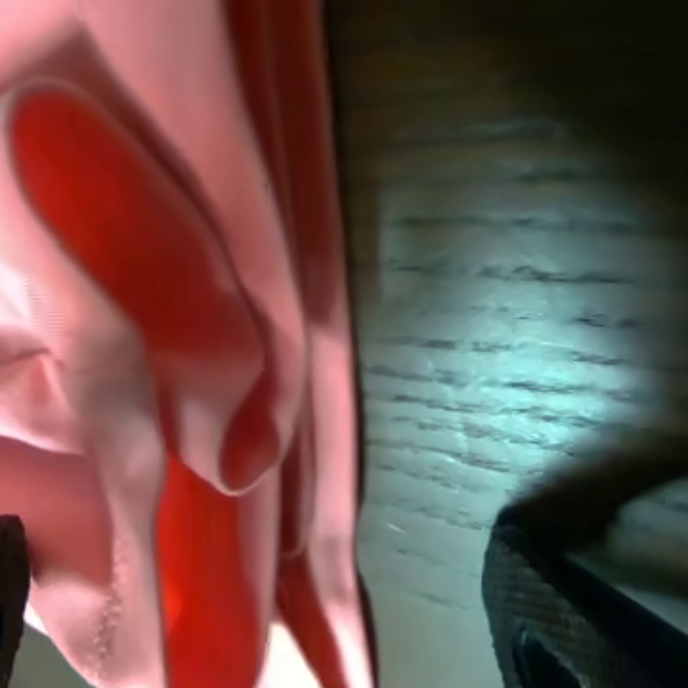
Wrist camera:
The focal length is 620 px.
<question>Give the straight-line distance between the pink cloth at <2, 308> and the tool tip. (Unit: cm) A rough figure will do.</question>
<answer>Roughly 6 cm.</answer>
